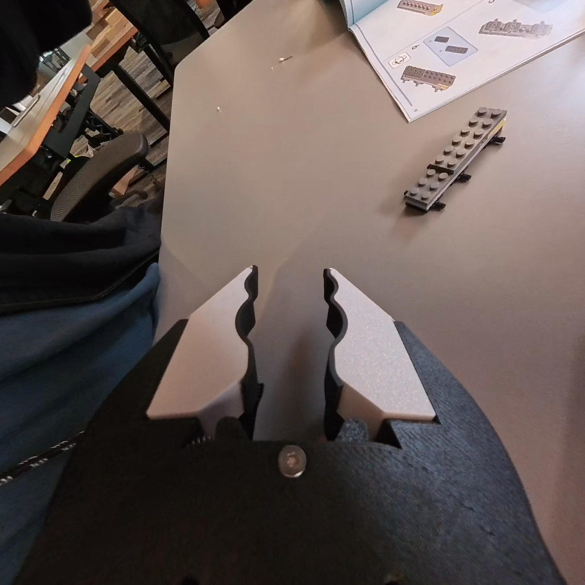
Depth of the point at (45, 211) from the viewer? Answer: Close to 56.2in.
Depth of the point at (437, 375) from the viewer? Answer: Close to 2.9in.
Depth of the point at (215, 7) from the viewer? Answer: Close to 123.6in.
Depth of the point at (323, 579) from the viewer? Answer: Close to 1.5in.
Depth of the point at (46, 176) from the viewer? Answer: Close to 51.9in.
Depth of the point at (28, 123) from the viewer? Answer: Close to 53.0in.
